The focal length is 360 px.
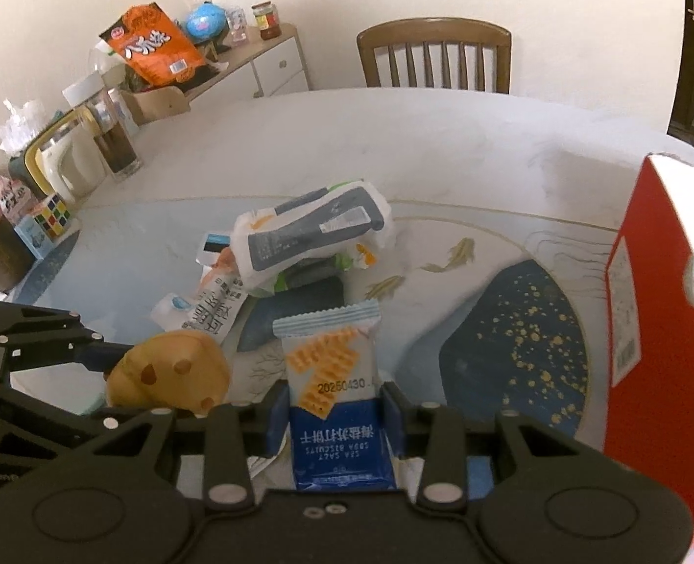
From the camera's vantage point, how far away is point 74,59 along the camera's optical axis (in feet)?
2.001

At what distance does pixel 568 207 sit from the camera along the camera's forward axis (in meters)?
0.293

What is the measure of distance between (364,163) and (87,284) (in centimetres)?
35.2

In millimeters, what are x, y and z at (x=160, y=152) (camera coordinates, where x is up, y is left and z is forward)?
(237, 329, 560)

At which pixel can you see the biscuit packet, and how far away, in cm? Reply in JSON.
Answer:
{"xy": [333, 395], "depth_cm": 13.5}

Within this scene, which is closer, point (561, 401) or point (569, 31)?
point (561, 401)

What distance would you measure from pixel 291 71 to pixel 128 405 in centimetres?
118.9

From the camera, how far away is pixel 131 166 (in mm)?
523

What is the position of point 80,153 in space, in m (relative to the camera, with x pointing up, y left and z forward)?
(0.235, 0.465, 0.486)

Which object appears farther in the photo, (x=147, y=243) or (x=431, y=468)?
(x=147, y=243)

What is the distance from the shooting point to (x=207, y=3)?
929mm

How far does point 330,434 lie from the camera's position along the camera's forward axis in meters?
0.129

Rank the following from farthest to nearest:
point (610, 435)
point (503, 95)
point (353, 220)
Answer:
point (503, 95) → point (353, 220) → point (610, 435)

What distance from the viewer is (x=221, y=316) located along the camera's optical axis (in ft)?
0.881

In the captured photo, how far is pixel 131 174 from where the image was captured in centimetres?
52.7

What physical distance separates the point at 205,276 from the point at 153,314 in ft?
0.186

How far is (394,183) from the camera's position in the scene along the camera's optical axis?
353mm

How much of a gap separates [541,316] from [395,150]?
25.5 cm
